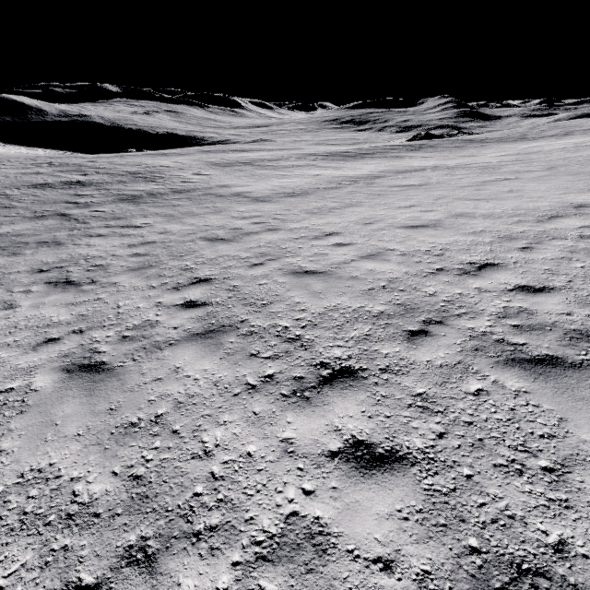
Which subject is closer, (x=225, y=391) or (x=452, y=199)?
(x=225, y=391)

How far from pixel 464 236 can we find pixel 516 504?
21.2 feet

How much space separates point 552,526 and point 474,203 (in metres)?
10.4

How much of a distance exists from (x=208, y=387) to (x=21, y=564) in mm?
1955

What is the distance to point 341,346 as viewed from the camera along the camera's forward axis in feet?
13.4

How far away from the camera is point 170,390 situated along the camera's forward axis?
12.0 feet

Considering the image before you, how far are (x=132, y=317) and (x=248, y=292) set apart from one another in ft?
7.06

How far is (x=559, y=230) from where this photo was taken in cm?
694

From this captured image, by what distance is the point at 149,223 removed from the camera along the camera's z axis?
11539 mm

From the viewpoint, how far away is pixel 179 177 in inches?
851

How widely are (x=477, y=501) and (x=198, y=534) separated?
85.0 inches

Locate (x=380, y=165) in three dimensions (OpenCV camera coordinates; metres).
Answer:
(7.35, -11.16, 25.42)

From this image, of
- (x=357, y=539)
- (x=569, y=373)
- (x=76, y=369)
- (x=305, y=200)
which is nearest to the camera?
(x=357, y=539)

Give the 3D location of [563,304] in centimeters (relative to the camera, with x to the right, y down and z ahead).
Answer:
(393, 14, 431)

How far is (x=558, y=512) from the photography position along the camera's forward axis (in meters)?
2.13

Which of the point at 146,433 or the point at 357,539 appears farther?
the point at 146,433

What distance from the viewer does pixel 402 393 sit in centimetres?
324

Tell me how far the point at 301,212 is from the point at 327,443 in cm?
996

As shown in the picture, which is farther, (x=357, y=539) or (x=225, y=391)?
(x=225, y=391)

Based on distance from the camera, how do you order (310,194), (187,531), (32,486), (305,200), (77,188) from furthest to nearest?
1. (77,188)
2. (310,194)
3. (305,200)
4. (32,486)
5. (187,531)

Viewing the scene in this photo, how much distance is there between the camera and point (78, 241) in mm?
9977

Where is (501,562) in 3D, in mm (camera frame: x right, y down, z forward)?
(1345, 1748, 1926)

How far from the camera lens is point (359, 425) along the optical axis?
2949 millimetres
